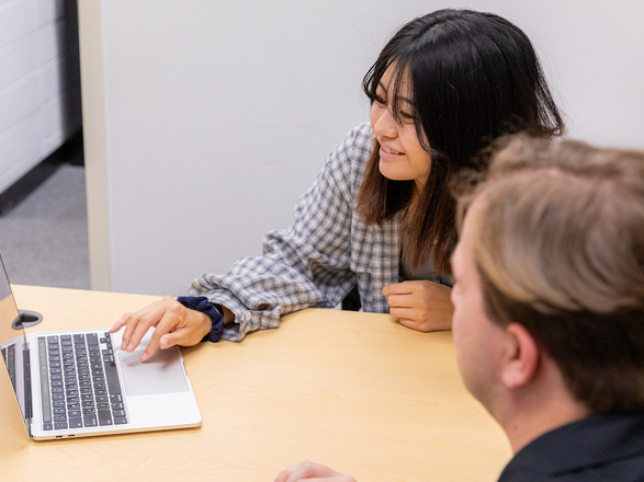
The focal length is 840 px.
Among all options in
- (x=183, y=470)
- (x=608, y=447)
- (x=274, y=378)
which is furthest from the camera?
(x=274, y=378)

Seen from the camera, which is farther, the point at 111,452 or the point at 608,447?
the point at 111,452

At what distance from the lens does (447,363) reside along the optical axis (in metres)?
1.25

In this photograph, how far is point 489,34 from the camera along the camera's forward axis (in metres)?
1.27

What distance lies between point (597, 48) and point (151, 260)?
1222mm

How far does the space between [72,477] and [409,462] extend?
0.40 metres

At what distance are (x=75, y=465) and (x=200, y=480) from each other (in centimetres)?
15

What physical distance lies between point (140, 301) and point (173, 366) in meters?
0.20

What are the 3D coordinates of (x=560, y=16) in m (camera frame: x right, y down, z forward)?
(0.53, -0.50, 1.90)

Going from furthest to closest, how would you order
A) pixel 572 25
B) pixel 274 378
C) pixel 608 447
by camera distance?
pixel 572 25
pixel 274 378
pixel 608 447

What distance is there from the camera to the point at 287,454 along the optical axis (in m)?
1.04

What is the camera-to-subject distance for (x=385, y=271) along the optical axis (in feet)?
4.87

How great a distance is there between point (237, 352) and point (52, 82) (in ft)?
8.42

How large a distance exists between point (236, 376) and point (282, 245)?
1.16 ft

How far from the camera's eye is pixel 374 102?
54.5 inches

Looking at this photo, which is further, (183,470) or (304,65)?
(304,65)

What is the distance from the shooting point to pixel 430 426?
1.11 metres

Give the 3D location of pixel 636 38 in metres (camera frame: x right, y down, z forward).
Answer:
(0.70, -0.45, 1.90)

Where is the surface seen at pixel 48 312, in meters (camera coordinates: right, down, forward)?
(-0.43, 0.11, 1.31)

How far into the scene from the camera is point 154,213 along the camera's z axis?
2.18m

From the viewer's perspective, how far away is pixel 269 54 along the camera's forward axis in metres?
1.99

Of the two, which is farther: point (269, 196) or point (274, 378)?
point (269, 196)

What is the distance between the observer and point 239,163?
211 cm
